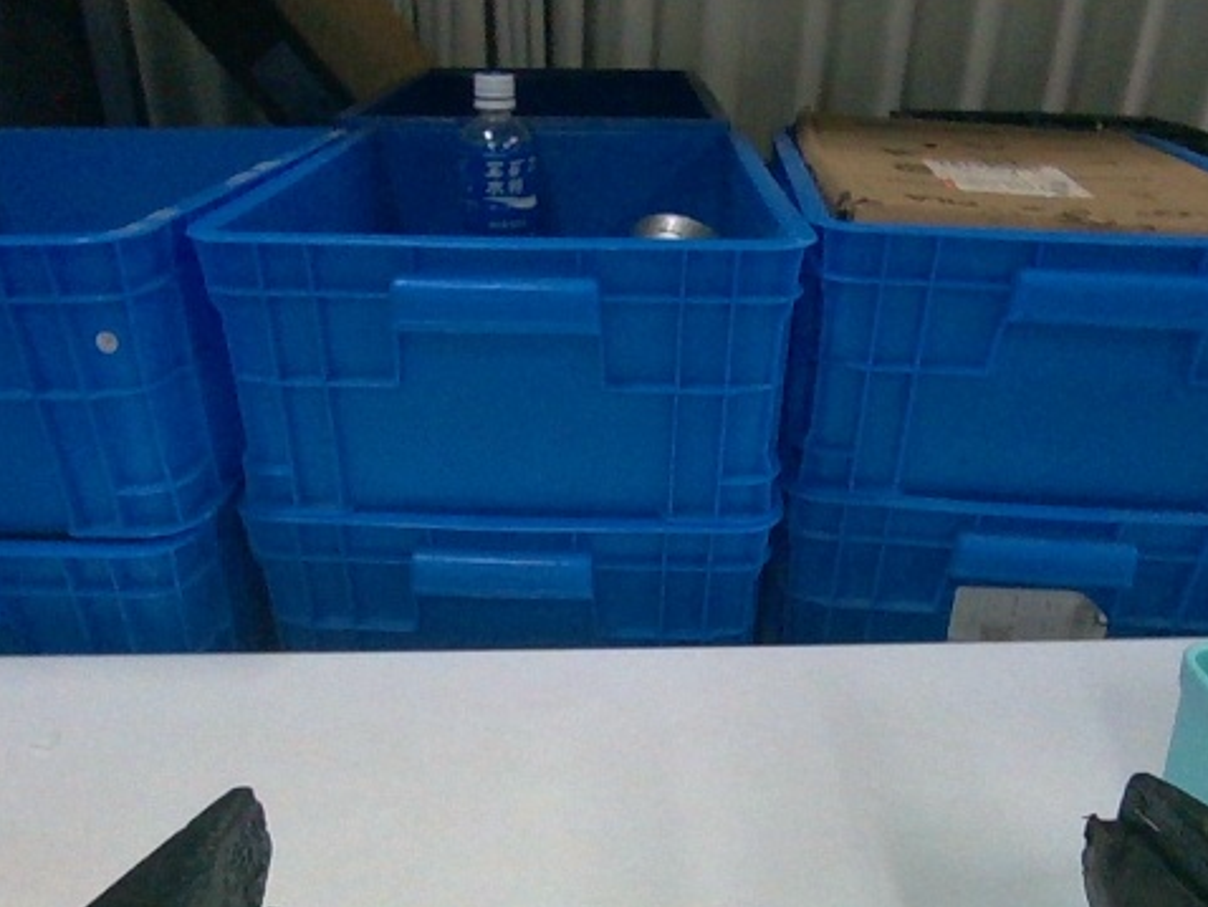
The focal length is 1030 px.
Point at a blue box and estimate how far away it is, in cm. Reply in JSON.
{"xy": [577, 370], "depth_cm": 53.3}
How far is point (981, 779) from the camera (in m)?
0.473
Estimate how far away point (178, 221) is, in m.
0.505
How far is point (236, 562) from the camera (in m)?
0.604
